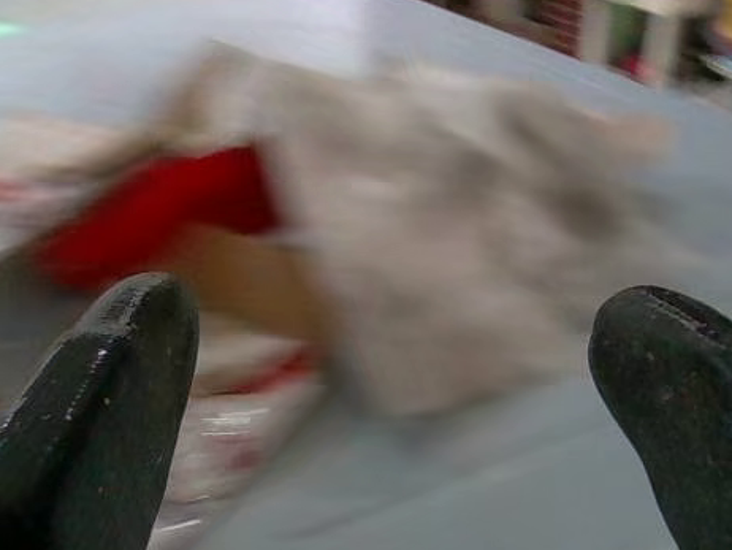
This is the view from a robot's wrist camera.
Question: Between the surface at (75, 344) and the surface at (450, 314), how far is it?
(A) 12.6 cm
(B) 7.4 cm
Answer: A

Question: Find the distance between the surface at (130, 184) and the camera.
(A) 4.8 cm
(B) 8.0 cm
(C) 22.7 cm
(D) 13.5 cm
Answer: C

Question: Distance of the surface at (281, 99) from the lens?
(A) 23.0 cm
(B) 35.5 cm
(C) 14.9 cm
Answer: A

